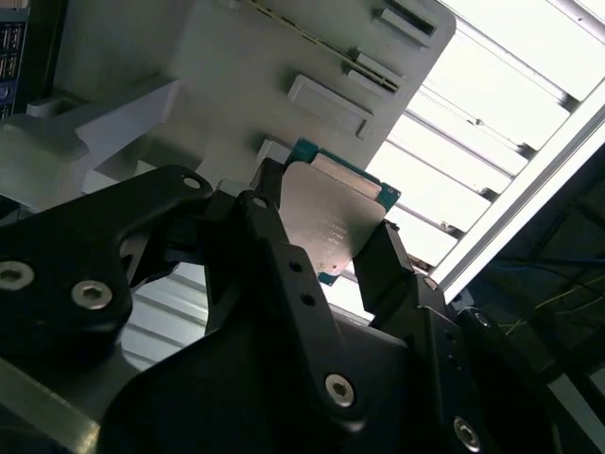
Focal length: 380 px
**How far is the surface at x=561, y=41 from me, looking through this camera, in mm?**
237 millimetres

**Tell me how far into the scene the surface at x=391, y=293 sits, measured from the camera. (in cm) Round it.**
13 centimetres

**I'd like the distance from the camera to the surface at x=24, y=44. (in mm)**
227 millimetres

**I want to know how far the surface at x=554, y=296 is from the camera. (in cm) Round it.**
133 centimetres

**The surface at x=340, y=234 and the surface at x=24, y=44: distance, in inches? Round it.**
9 inches

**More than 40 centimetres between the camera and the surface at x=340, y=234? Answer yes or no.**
no

